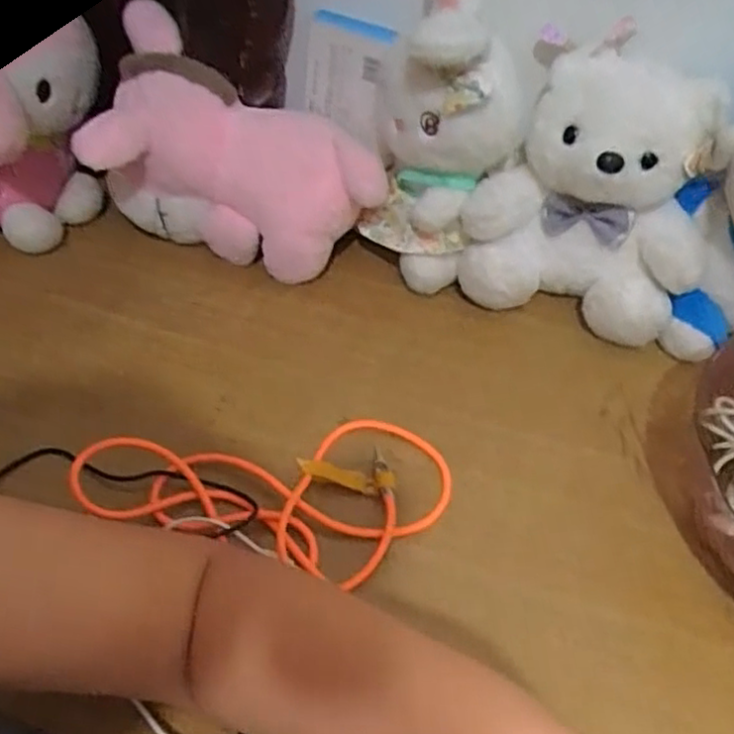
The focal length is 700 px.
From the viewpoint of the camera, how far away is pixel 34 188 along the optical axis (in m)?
0.61

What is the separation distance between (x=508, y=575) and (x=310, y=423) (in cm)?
18.0

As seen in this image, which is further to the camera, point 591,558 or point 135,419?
point 135,419

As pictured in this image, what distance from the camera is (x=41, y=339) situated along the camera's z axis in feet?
1.85

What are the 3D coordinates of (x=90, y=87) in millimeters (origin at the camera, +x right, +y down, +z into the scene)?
(-230, -232, 579)

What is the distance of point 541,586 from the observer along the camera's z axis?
0.44 meters

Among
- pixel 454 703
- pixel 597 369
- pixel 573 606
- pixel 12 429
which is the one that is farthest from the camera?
pixel 597 369

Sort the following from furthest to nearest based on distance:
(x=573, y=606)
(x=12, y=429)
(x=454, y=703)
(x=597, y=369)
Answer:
(x=597, y=369) > (x=12, y=429) > (x=573, y=606) > (x=454, y=703)

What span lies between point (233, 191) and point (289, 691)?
1.308 ft

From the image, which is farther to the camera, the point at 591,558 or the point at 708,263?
the point at 708,263

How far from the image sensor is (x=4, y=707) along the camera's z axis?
0.39 meters

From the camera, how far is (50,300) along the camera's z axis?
60.1 centimetres

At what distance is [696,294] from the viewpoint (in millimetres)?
541

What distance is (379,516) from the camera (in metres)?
0.47

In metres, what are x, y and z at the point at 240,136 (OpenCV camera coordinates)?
(-0.100, -0.182, 0.549)

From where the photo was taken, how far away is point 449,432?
0.53 meters

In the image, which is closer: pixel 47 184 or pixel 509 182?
pixel 509 182

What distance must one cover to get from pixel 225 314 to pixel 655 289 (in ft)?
1.16

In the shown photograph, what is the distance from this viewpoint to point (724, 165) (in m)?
0.49

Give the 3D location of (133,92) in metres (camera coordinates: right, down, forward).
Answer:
(-0.188, -0.220, 0.558)

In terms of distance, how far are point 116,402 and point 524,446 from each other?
30.7cm

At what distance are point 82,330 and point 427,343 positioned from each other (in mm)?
286

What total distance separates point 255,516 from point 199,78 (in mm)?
354
